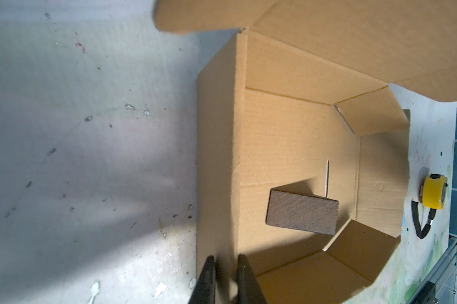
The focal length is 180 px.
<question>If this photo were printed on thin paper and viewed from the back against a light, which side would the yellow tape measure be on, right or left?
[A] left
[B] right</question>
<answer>A</answer>
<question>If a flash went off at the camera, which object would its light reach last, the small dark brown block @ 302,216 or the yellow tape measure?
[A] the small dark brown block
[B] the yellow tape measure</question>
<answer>B</answer>
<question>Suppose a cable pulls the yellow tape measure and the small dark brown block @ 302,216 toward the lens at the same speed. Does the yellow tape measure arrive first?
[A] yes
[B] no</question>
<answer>B</answer>
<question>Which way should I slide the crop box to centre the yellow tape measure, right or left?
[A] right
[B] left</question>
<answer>A</answer>
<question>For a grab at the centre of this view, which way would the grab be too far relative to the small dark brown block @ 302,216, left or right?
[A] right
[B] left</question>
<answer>B</answer>
